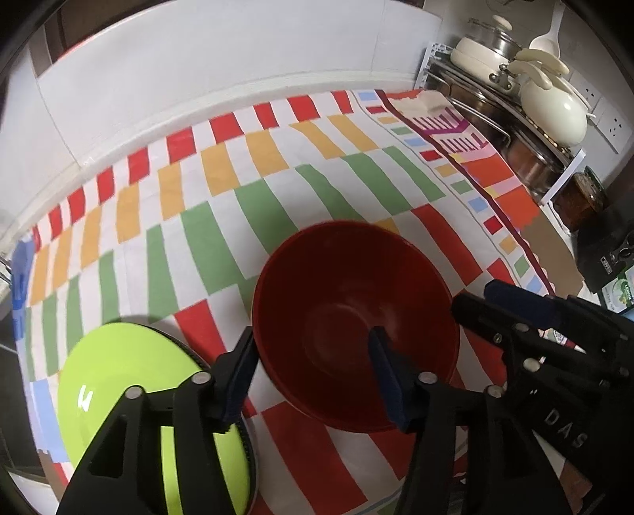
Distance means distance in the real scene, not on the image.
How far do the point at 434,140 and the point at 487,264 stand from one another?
23.9 cm

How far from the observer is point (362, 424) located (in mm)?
98

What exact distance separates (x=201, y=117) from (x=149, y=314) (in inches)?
11.46

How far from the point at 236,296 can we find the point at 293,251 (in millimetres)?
87

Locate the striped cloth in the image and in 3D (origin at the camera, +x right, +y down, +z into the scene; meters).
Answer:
(245, 206), at (-0.071, -0.066, 0.241)

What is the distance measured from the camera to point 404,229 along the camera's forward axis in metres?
0.241

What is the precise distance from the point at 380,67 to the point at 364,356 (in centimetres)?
52.1

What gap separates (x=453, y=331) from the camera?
121 millimetres

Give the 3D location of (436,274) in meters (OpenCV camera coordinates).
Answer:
(0.077, 0.003, 0.141)

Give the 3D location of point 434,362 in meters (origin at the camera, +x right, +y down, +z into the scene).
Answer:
(0.071, 0.055, 0.125)

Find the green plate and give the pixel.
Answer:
(130,380)

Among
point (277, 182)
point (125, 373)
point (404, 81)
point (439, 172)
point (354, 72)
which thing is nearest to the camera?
point (125, 373)

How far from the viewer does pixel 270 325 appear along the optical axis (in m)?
0.130

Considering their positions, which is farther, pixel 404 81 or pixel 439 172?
pixel 404 81

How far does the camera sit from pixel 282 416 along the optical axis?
158mm

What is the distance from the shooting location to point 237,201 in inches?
9.58

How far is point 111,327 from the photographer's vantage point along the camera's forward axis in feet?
0.501

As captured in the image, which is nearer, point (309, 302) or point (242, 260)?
point (309, 302)

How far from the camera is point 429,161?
30.4 cm
